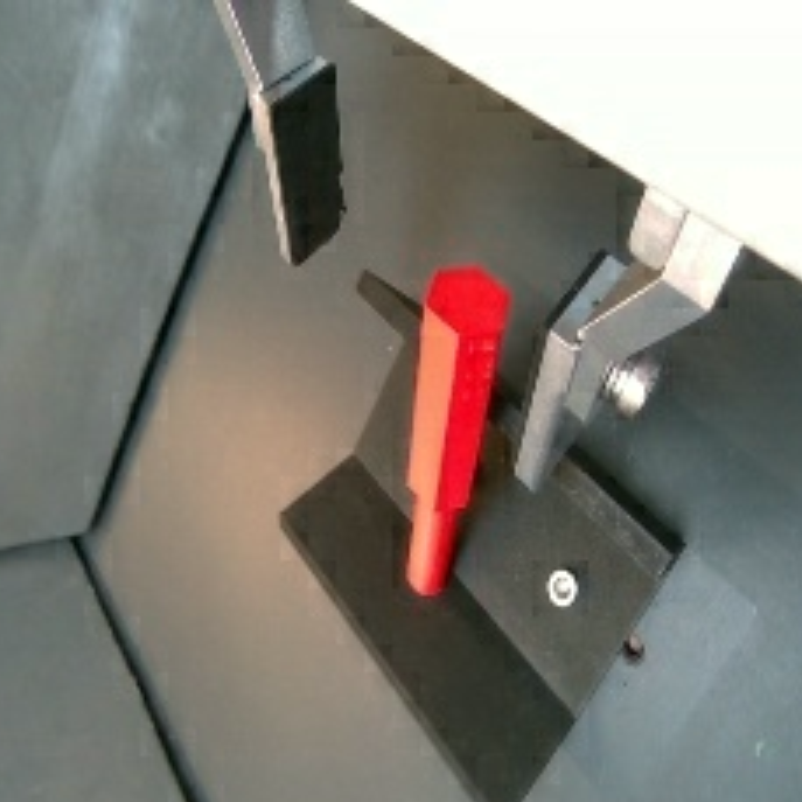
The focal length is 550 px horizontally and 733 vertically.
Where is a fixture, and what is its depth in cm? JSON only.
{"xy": [506, 632], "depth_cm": 20.2}
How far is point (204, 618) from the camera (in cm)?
30.1
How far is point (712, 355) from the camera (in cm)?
17.7
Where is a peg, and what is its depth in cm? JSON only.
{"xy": [453, 429], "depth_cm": 15.0}
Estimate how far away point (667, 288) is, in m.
0.08
